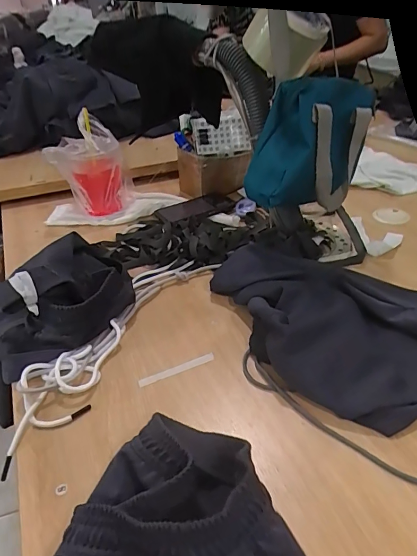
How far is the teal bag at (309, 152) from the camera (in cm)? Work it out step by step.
Opposite edges: (332, 77), (289, 206)
True size: about 19.5 cm
Size in the image = sqrt((332 - 289)^2 + (206 - 77)^2) = 136 px
Focal length: about 410 px
Distance = focal length * true size / size in the image = 410 * 19.5 / 136 = 58.8 cm
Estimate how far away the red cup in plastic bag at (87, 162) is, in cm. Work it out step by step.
Opposite edges: (77, 119), (130, 198)
True size: about 20.0 cm
Size in the image = sqrt((130 - 77)^2 + (198 - 119)^2) = 95 px
Distance = focal length * true size / size in the image = 410 * 20.0 / 95 = 86.3 cm
